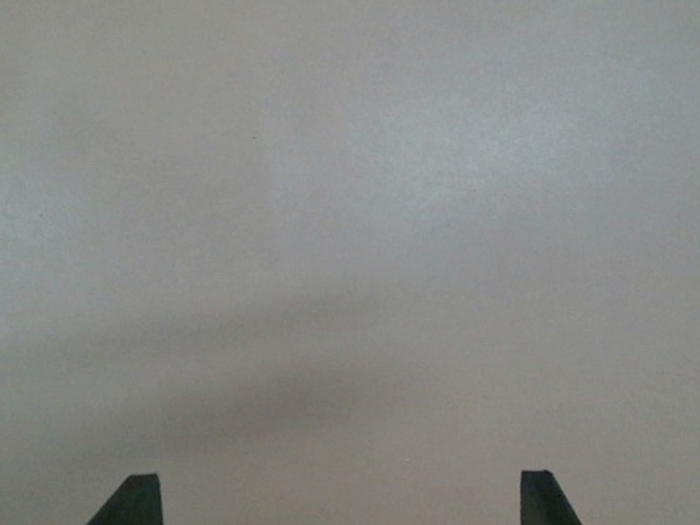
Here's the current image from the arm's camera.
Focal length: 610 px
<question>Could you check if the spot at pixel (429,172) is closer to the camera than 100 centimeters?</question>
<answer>yep</answer>
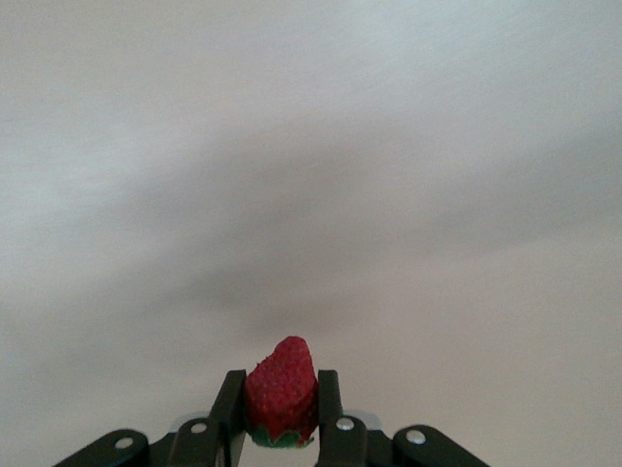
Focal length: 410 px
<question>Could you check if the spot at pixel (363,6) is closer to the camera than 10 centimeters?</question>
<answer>nope</answer>
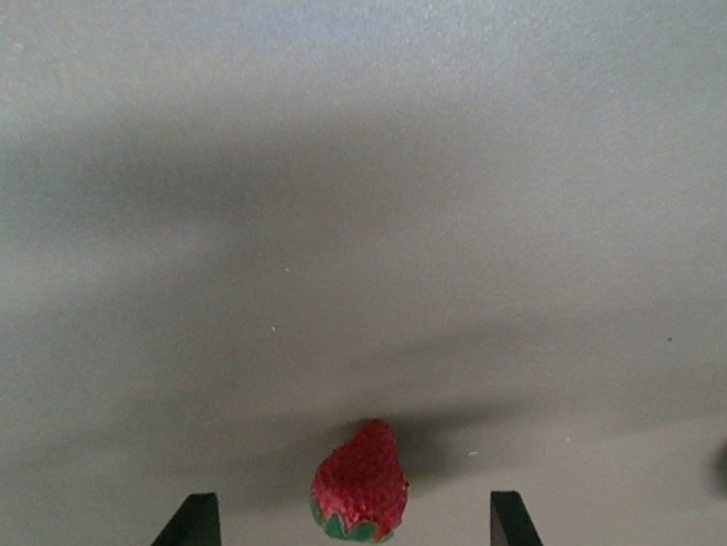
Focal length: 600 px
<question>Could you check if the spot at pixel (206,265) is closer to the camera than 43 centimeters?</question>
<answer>yep</answer>
